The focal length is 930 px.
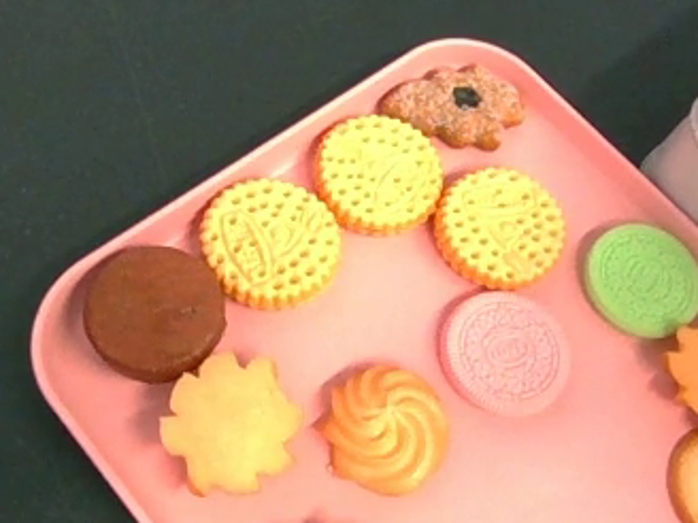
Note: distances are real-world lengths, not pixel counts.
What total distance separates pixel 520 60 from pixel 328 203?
10.2 centimetres

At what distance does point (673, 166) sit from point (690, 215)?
0.020 metres

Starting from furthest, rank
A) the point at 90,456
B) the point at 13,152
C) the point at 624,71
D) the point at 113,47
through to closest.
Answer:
the point at 624,71 → the point at 113,47 → the point at 13,152 → the point at 90,456

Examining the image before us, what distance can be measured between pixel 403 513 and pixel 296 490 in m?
0.034

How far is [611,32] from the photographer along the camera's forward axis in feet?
1.308

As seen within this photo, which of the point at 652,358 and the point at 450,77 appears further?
the point at 450,77

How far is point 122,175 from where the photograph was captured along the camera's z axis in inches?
12.97

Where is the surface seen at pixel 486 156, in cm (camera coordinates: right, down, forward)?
(5.3, -4.1, 35.5)

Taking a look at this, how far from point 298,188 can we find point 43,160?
92 mm

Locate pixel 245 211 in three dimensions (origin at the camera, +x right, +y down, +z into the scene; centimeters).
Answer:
(-3.5, -1.7, 31.6)

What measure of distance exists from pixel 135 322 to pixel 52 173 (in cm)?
7.4

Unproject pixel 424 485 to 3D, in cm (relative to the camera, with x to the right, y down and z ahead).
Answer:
(2.4, 7.1, 29.6)

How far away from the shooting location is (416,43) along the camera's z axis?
378 mm

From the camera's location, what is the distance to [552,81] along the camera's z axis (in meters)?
0.381

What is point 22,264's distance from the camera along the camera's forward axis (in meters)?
0.309

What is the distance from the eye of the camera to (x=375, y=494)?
11.53 inches

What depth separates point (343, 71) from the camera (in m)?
0.366

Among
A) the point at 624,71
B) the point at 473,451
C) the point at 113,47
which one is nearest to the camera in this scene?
the point at 473,451

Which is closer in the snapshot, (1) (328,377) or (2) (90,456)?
(2) (90,456)

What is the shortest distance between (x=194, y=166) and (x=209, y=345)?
0.077 meters

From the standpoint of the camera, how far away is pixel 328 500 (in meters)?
0.290

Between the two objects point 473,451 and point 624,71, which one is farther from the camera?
point 624,71

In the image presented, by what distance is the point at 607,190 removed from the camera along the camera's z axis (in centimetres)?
35.6
